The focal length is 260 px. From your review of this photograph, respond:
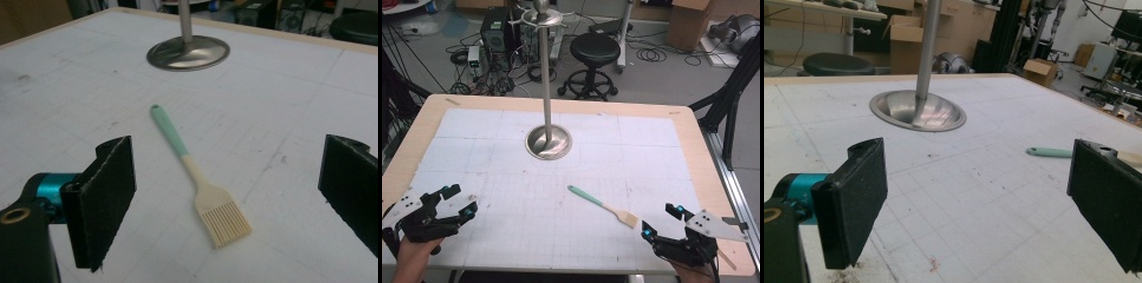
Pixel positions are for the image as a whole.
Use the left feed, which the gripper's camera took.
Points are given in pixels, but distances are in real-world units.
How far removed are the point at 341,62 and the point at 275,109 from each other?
0.550 ft

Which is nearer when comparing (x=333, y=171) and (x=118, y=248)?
(x=333, y=171)

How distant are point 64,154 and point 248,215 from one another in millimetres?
204

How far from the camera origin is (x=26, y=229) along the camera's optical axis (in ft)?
0.187

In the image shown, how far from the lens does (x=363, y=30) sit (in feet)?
3.206

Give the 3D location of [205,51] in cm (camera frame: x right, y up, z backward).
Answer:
(2.8, 15.3, -43.4)

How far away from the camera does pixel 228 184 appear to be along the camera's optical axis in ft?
0.756

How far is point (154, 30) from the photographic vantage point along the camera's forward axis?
1.852 ft

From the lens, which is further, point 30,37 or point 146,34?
point 30,37

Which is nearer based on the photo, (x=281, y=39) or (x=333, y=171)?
(x=333, y=171)

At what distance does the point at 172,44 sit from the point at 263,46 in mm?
161

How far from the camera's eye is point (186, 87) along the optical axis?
0.365 metres

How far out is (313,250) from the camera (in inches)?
7.06

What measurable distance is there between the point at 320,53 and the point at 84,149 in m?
0.386

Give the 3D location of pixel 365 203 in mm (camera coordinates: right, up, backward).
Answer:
(54, -19, -76)

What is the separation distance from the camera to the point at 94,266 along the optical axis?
0.229 ft

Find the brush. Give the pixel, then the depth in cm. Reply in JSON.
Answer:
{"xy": [199, 177], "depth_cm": 23.9}

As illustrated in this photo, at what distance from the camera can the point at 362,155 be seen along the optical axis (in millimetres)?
78
